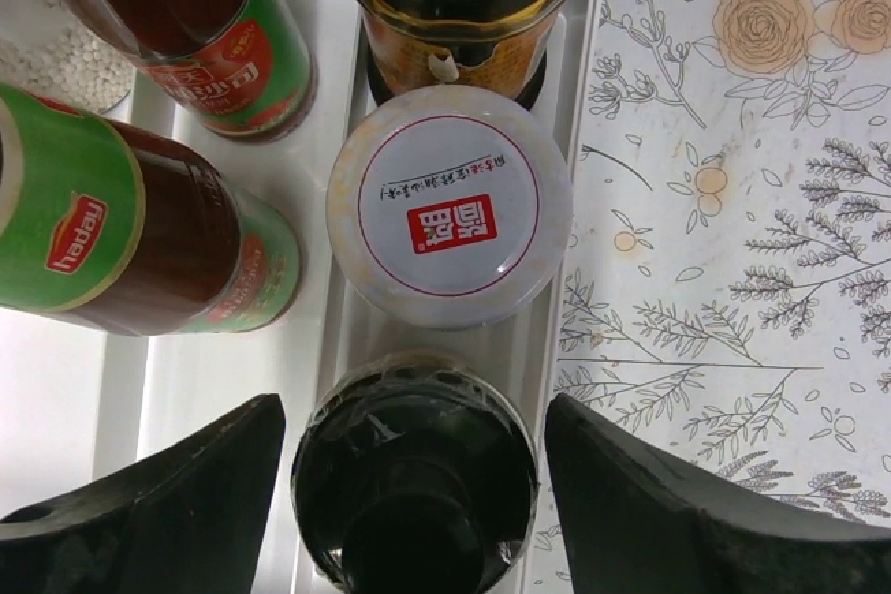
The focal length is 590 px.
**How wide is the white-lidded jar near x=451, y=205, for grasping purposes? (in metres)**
0.060 m, roughly.

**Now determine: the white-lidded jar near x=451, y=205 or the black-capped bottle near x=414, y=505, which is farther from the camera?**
The white-lidded jar sits farther back.

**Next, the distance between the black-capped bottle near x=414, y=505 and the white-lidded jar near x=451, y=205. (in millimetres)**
About 75 mm.

